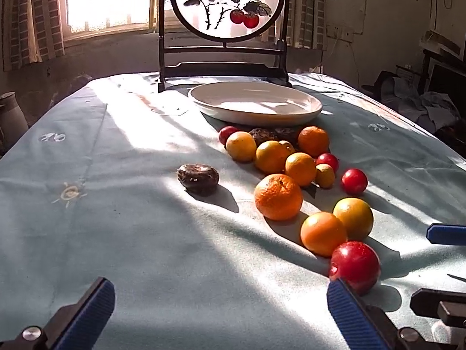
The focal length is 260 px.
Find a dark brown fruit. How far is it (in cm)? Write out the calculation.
Pixel: (199, 178)
Endpoints: (178, 179), (218, 179)
Apparent size = 218 - 178 = 40 px
True size ~ 4.0 cm
Distance = focal length * true size / apparent size = 260 * 4.0 / 40 = 26.0 cm
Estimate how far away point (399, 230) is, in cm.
22.5
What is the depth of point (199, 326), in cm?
14.9
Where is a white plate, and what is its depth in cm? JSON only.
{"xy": [246, 103], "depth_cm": 50.9}
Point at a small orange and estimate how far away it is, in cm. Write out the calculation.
Pixel: (278, 195)
Endpoints: (254, 197), (302, 197)
Apparent size = 302 - 254 = 48 px
True size ~ 4.4 cm
Distance = focal length * true size / apparent size = 260 * 4.4 / 48 = 23.8 cm
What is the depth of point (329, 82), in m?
0.758
